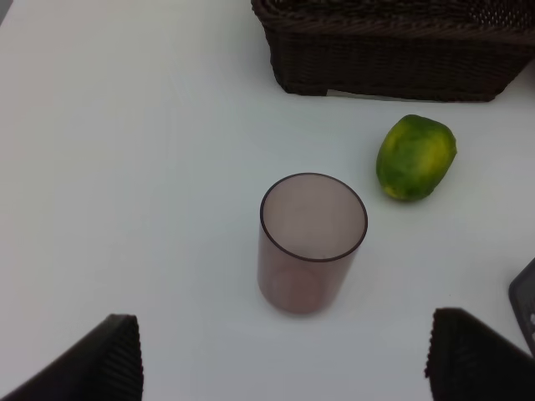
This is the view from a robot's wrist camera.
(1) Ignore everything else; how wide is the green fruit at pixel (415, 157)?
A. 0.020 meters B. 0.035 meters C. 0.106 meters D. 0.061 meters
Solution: D
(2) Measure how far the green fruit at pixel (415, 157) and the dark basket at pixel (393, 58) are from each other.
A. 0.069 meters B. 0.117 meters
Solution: B
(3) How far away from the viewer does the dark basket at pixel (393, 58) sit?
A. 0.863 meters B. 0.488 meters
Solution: B
